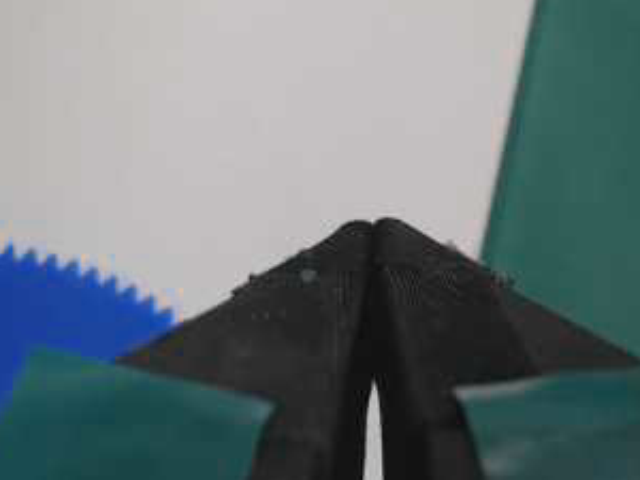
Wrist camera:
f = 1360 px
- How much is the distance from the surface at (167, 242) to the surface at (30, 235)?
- 2.9 centimeters.
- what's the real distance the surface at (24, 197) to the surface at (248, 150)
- 5.3 centimeters.
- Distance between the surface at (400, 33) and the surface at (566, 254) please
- 7.0 centimeters.
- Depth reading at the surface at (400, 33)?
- 34.5 centimeters.
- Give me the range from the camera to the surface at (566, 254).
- 32.9 centimeters.
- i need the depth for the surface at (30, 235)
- 29.4 centimeters.
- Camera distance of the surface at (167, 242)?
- 29.9 centimeters.
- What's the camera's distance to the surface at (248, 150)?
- 31.7 centimeters.
